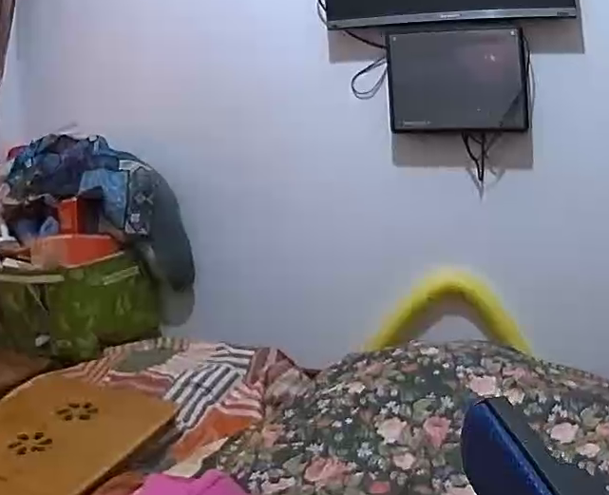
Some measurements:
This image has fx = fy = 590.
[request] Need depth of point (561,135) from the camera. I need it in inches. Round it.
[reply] I'd say 60 in.
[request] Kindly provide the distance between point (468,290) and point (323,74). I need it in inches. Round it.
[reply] Approximately 30 in.
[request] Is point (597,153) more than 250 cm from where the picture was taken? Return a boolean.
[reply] false
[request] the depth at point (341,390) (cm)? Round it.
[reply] Estimated at 94 cm.
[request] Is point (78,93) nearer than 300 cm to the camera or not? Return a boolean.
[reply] true
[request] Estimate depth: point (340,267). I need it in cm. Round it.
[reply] I'd estimate 182 cm.
